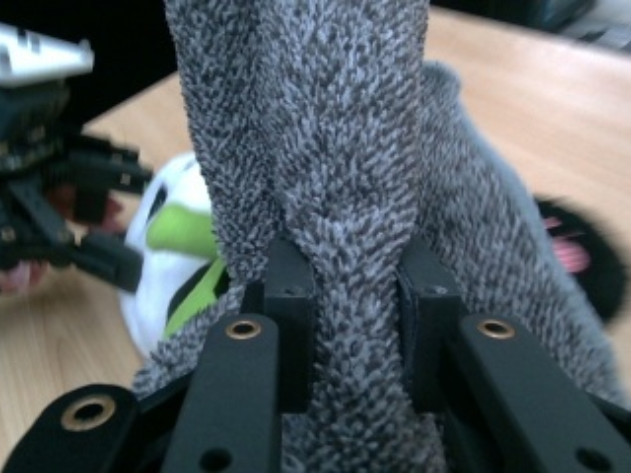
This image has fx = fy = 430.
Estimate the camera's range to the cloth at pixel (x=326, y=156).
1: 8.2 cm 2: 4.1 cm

1

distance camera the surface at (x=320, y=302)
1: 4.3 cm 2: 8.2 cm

2

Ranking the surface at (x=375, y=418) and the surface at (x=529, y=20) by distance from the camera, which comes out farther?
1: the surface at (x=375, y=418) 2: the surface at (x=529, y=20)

2

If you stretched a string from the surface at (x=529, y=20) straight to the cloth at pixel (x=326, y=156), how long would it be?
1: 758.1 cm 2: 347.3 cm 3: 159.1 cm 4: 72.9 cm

3

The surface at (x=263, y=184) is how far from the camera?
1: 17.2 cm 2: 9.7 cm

2

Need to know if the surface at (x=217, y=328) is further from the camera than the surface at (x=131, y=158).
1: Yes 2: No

2

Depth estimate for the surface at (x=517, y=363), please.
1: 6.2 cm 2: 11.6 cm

1

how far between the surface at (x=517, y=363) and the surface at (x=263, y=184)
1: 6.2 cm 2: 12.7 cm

1

